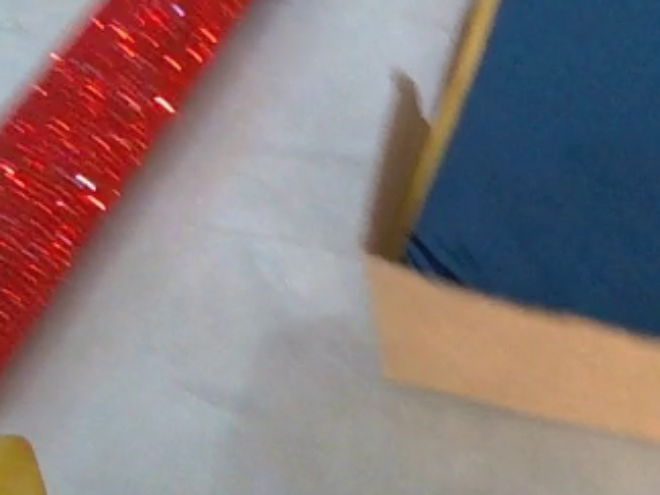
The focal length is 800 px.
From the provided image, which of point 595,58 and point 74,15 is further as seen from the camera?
point 74,15

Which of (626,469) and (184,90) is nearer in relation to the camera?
(626,469)

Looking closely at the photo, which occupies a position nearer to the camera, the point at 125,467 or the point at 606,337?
the point at 606,337

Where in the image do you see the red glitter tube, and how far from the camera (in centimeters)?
(60, 174), 22.2 centimeters

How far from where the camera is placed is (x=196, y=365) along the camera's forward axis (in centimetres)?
21.8

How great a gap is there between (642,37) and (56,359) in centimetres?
18.4

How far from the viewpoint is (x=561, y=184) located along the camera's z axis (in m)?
0.192

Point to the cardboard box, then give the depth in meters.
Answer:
(610, 377), 0.164 meters

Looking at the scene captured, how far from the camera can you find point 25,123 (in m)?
0.225

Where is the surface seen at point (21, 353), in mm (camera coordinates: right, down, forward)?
(-81, 27, 227)

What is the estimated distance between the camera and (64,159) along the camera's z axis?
22.4 centimetres

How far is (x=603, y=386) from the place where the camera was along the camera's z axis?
0.550ft

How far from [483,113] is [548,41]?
1.31 inches

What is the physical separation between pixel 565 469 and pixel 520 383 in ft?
0.085

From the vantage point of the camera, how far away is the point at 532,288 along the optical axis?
0.175 meters

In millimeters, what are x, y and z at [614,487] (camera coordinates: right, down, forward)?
(66, 56, 185)

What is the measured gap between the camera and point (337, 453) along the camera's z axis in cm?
19.9

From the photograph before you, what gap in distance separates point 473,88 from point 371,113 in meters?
0.052

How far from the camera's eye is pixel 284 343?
21.9 centimetres
